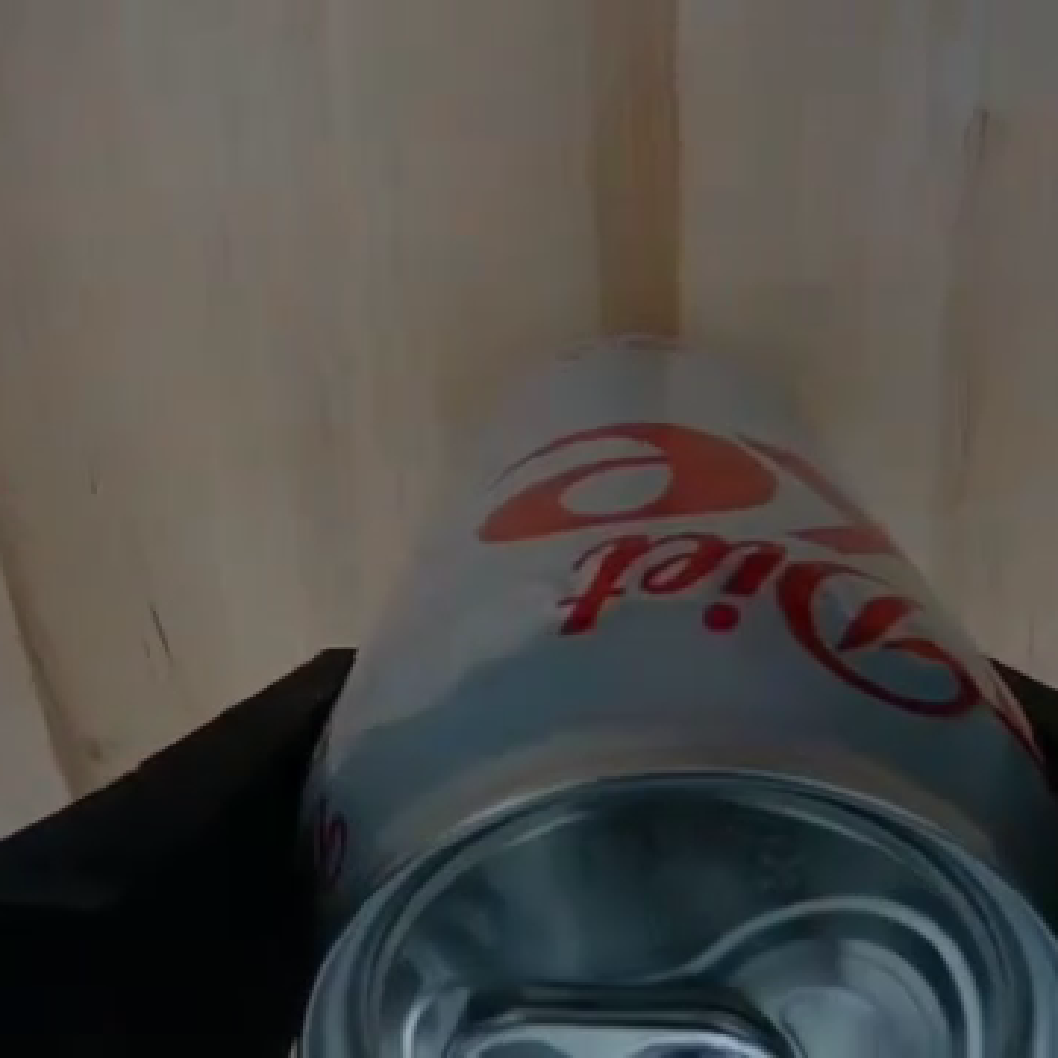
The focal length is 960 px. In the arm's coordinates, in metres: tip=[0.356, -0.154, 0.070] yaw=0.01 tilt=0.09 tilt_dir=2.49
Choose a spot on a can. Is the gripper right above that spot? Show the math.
Can: pixel (697, 621)
Where the gripper would land: (644, 703)
Gap right in the image ≈ 0.003 m
Gap up in the image ≈ 0.025 m
Image right, in the arm's axes = (cos(yaw), sin(yaw)) = (cos(0.01), sin(0.01)) = (1.000, 0.010)
Image up, in the arm's axes = (-sin(yaw), cos(yaw)) = (-0.010, 1.000)
Move = gap right * image right + gap up * image up = 0.003 * (1.000, 0.010) + 0.025 * (-0.010, 1.000) = (0.003, 0.025) m
New position = tip + move = (0.356, -0.154) + (0.003, 0.025) = (0.359, -0.129) m
Distance to move = sqrt(0.003^2 + 0.025^2) = 0.025 m
Lined up (within 0.02 m)? 0.025 >= 0.02, so no
